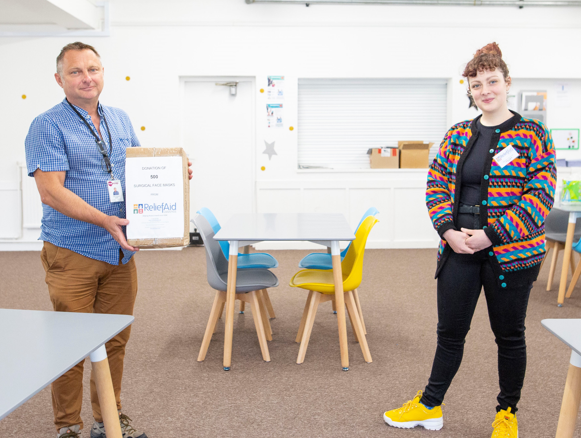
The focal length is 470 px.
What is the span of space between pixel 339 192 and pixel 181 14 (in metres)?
2.94

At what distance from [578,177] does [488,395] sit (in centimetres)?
261

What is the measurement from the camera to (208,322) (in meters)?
2.96

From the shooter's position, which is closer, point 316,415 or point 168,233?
point 168,233

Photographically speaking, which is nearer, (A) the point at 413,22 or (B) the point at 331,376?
(B) the point at 331,376

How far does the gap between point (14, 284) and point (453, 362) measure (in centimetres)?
405

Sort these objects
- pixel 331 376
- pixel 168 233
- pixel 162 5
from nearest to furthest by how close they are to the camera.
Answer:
pixel 168 233 → pixel 331 376 → pixel 162 5

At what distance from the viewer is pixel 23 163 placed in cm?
596

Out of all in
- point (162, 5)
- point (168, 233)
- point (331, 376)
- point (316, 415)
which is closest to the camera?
point (168, 233)

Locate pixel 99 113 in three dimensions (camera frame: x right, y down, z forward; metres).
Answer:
(-0.74, -0.41, 1.83)

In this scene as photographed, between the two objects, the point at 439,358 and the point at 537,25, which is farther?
the point at 537,25

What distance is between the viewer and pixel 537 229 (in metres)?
1.64

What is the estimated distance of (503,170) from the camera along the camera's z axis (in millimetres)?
1635

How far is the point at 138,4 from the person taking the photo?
5.75 metres

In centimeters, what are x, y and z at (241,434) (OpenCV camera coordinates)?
(-20, 90, 195)

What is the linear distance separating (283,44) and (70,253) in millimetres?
4781

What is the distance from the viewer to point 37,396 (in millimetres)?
2284

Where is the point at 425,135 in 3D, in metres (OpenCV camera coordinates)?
(1.82, -1.12, 6.28)

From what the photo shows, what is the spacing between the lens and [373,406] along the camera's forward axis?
7.08 ft

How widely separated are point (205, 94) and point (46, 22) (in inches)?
80.3

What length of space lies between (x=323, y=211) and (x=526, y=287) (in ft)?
14.4

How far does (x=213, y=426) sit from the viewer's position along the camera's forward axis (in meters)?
2.02

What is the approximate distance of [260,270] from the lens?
9.71 ft
